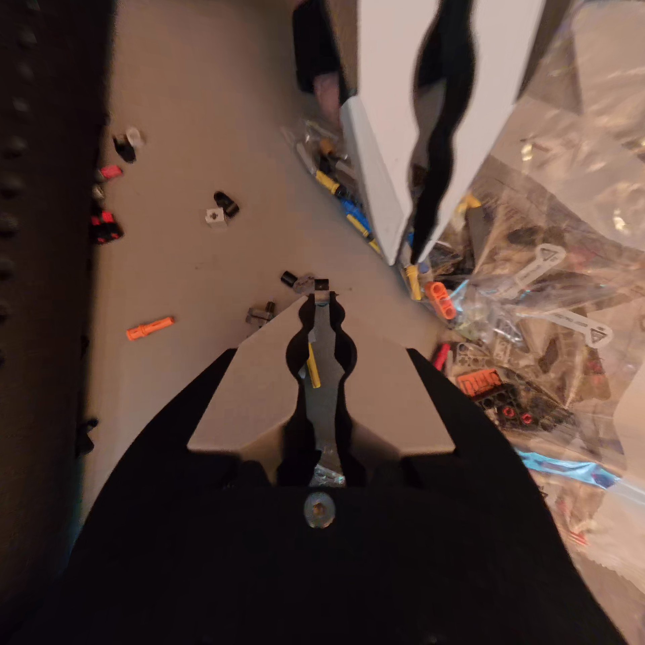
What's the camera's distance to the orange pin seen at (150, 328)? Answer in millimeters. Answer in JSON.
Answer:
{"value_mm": 157}
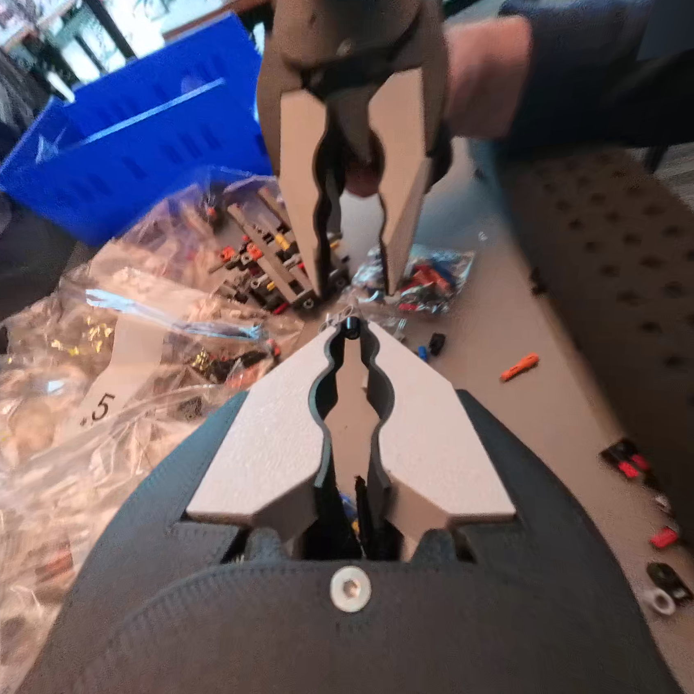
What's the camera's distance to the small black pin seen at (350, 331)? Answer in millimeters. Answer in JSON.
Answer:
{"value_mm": 138}
